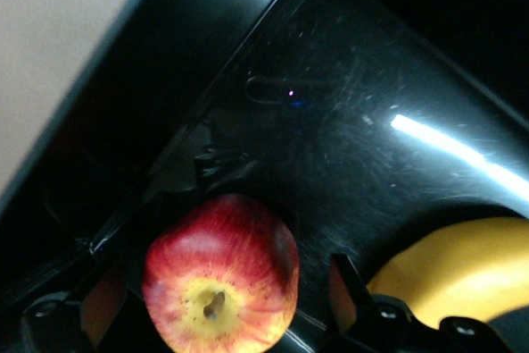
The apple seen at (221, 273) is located 3 cm from the end effector's fingertips.
